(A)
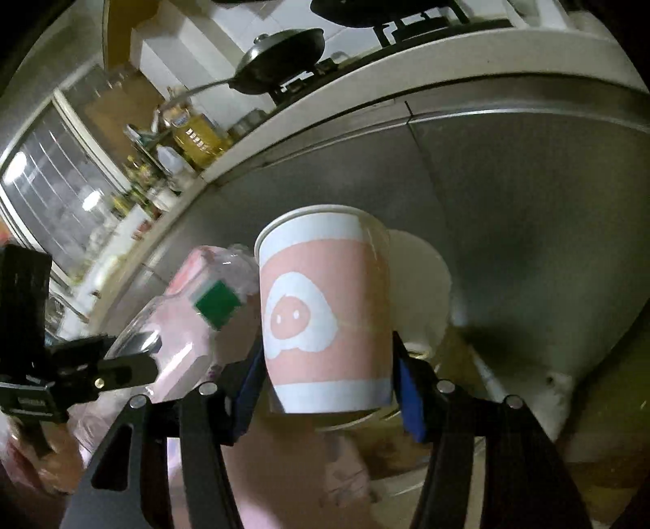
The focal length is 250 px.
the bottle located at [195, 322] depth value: 136 millimetres
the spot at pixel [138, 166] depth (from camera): 949 millimetres
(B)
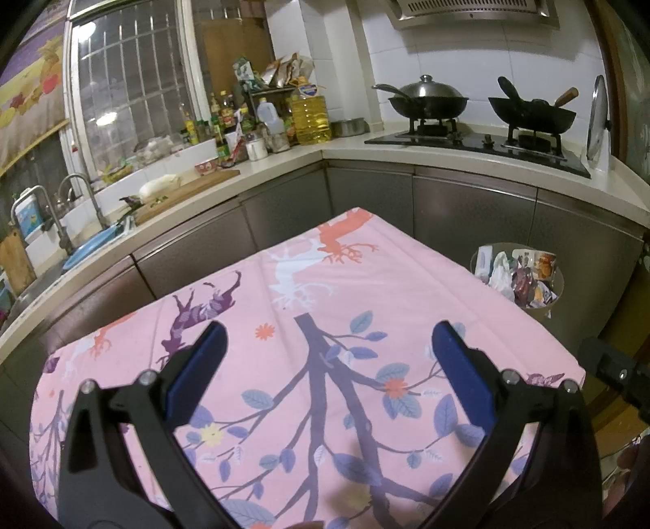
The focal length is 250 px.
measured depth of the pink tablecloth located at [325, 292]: 404 millimetres
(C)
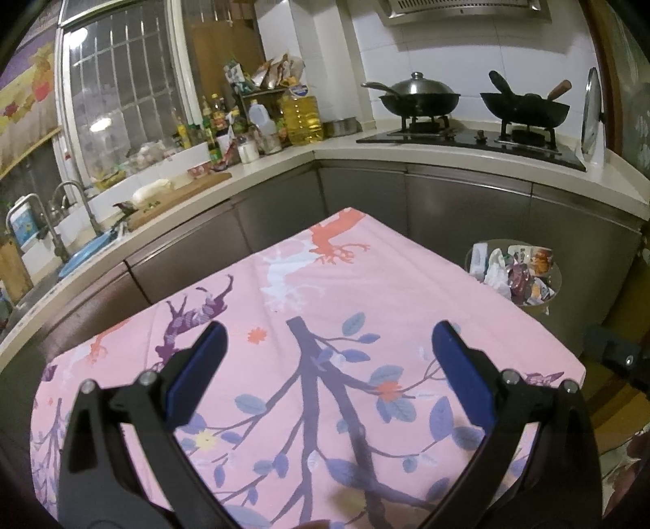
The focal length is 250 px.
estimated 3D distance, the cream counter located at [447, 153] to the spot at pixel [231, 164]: 909 millimetres
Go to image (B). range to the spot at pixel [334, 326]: 343 millimetres
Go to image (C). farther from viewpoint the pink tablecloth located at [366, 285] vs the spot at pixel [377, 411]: The pink tablecloth located at [366, 285]
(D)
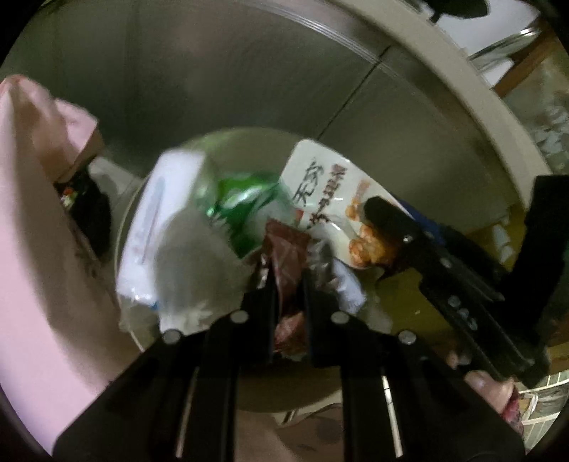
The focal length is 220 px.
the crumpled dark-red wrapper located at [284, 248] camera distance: 124 millimetres
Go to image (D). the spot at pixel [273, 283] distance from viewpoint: 109 millimetres
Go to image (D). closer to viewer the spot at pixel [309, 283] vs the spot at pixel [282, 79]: The spot at pixel [309, 283]
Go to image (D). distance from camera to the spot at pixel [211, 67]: 238 millimetres
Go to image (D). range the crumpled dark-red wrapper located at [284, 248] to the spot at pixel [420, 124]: 249 millimetres
